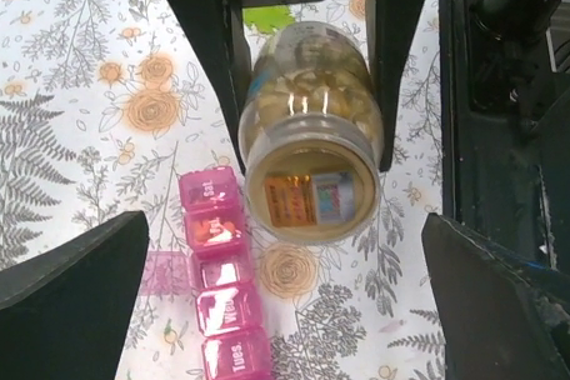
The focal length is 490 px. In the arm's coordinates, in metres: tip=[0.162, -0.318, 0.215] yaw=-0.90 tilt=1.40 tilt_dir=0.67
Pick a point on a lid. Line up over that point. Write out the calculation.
Lid: at (313, 170)
Going straight down, the gripper lands at: (285, 225)
Error right in the picture ≈ 0.008 m
Error up in the picture ≈ 0.009 m
Picture right, in the arm's axes = (cos(yaw), sin(yaw)) = (cos(-0.90), sin(-0.90)) = (0.622, -0.783)
Picture up, in the arm's axes = (-sin(yaw), cos(yaw)) = (0.783, 0.622)
Move = error right × picture right + error up × picture up = 0.008 × (0.622, -0.783) + 0.009 × (0.783, 0.622) = (0.012, -0.001) m
New position = tip + move = (0.162, -0.318) + (0.012, -0.001) = (0.174, -0.319) m
Length of the move = √(0.012² + (-0.001)²) = 0.012 m
Lined up before the move (within 0.02 m)? 0.012 < 0.02, so yes
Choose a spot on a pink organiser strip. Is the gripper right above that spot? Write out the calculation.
Pink organiser strip: at (238, 360)
Going straight down, the gripper lands at: (285, 225)
Error right in the picture ≈ -0.028 m
Error up in the picture ≈ -0.014 m
Picture right, in the arm's axes = (cos(yaw), sin(yaw)) = (cos(-0.90), sin(-0.90)) = (0.622, -0.783)
Picture up, in the arm's axes = (-sin(yaw), cos(yaw)) = (0.783, 0.622)
Move = error right × picture right + error up × picture up = -0.028 × (0.622, -0.783) + (-0.014) × (0.783, 0.622) = (-0.028, 0.013) m
New position = tip + move = (0.162, -0.318) + (-0.028, 0.013) = (0.134, -0.305) m
Length of the move = √((-0.028)² + 0.013²) = 0.031 m
Lined up (within 0.02 m)? 0.031 ≥ 0.02, so no
